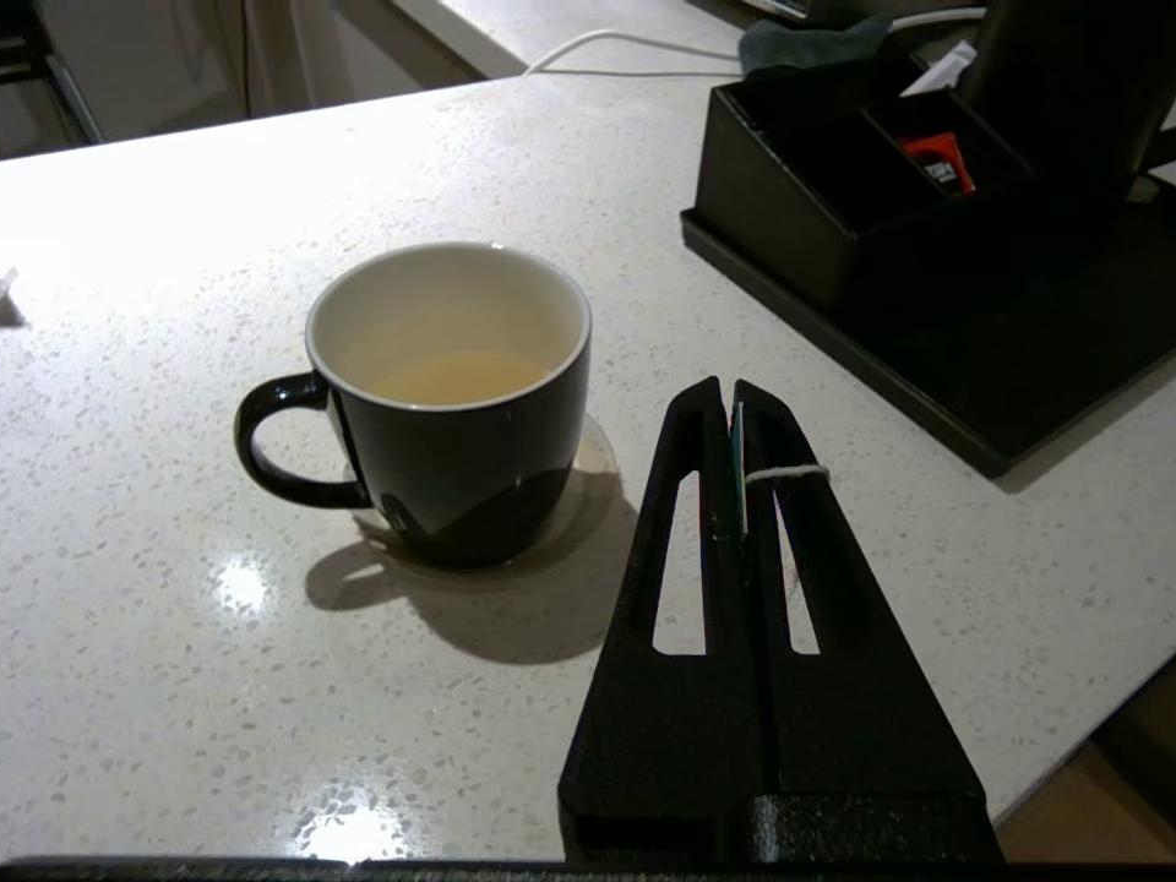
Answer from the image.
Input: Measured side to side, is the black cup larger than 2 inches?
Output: yes
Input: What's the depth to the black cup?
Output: 11.5 inches
